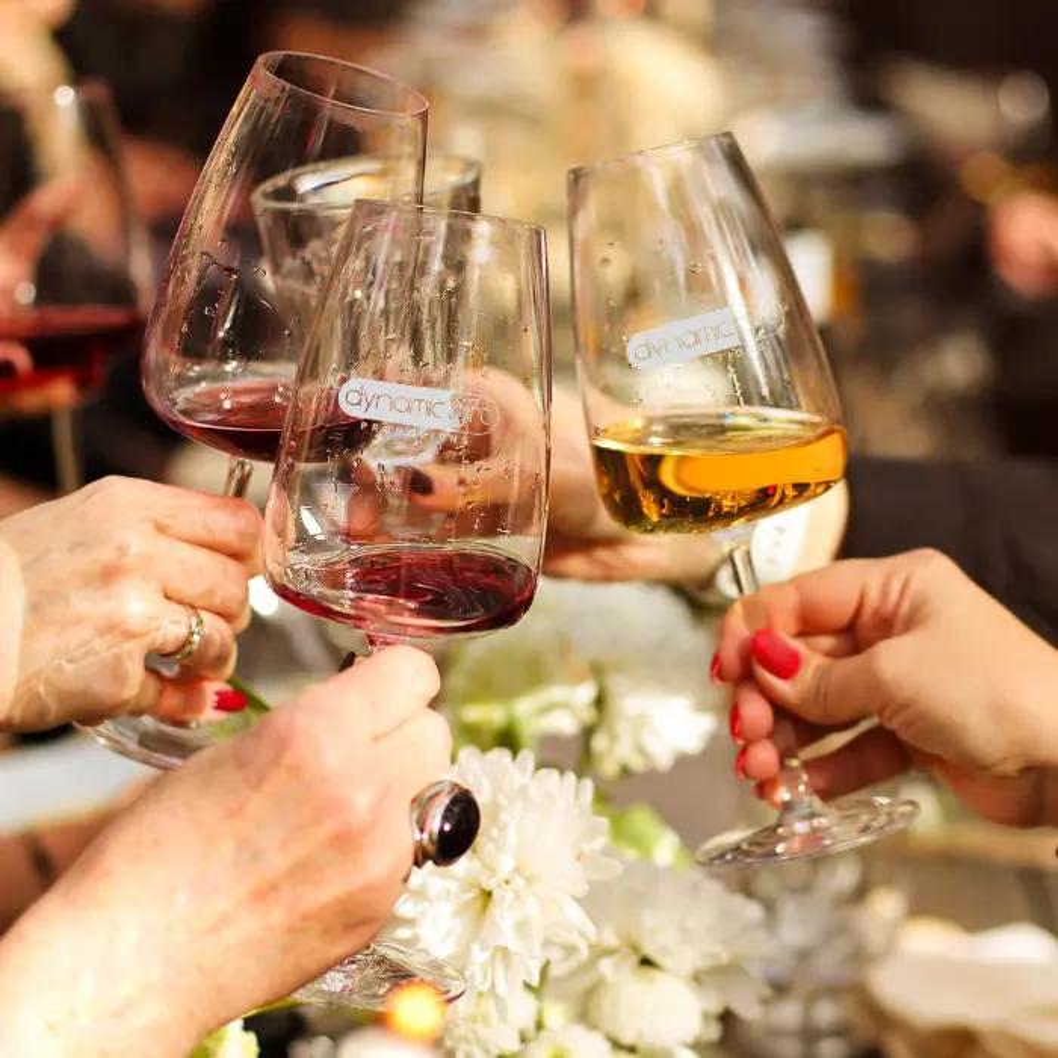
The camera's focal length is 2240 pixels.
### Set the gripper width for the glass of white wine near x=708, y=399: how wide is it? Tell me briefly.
Looks like 8.0 cm.

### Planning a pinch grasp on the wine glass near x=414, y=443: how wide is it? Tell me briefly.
About 7.4 cm, judging by the image.

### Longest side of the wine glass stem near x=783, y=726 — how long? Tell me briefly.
Roughly 10.4 cm at its longest.

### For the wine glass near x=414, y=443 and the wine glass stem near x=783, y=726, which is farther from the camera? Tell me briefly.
The wine glass stem lies farther out.

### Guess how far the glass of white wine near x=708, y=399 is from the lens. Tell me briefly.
Maybe 73.0 cm.

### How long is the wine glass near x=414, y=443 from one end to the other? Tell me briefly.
Best guess, 22.3 cm.

